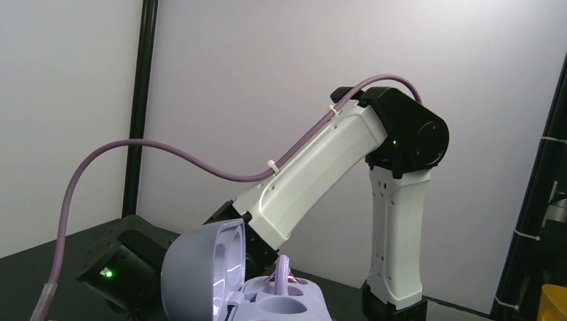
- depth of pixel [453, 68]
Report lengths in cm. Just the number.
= 71.1
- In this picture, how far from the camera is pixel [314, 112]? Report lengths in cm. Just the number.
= 80.4
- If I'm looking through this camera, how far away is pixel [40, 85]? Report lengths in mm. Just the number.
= 650
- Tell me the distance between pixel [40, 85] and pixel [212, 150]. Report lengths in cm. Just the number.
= 41.2
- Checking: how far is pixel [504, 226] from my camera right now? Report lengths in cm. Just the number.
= 70.6
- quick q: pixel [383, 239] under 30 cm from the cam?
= no
